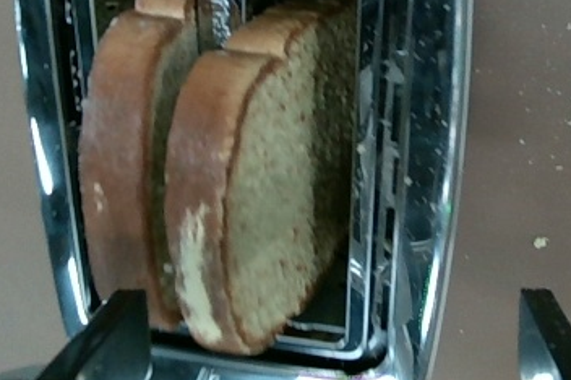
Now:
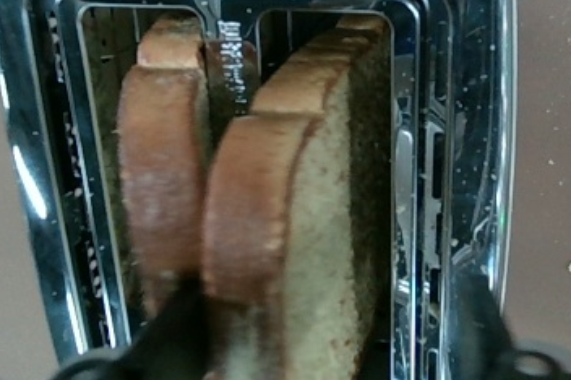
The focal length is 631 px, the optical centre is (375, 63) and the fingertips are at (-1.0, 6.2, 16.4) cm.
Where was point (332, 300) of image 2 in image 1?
[284, 224]
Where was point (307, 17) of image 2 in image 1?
out of view
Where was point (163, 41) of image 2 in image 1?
out of view
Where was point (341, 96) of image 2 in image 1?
[306, 46]
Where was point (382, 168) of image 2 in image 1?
[348, 122]
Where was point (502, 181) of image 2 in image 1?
[451, 127]
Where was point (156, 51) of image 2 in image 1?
[151, 0]
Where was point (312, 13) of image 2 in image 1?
out of view
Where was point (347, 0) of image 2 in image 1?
out of view
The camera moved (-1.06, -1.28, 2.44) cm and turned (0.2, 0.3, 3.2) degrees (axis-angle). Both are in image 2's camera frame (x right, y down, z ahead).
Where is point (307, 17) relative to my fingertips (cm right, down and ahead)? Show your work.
Match in image 1: out of view, so can't triangulate
Depth by eye ~ 17.9 cm
Right of the camera = (x - centre x) * depth / focal length = (307 - 375) * 17.9 / 631 = -1.9 cm
Down from the camera = (y - centre y) * depth / focal length = (17 - 63) * 17.9 / 631 = -1.3 cm
From the fingertips = (right, down, depth) - fingertips = (-1.9, -1.3, 17.9) - (-1.0, 6.2, 16.4) = (-0.9, -7.5, 1.5) cm
Between the fingers? no
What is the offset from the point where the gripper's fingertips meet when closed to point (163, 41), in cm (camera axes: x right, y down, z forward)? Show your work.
Match in image 1: out of view, so can't triangulate
Depth by eye ~ 16.9 cm
Right of the camera = (x - centre x) * depth / focal length = (163 - 375) * 16.9 / 631 = -5.7 cm
Down from the camera = (y - centre y) * depth / focal length = (41 - 63) * 16.9 / 631 = -0.6 cm
From the fingertips = (right, down, depth) - fingertips = (-5.7, -0.6, 16.9) - (-1.0, 6.2, 16.4) = (-4.7, -6.8, 0.5) cm
Between the fingers? no
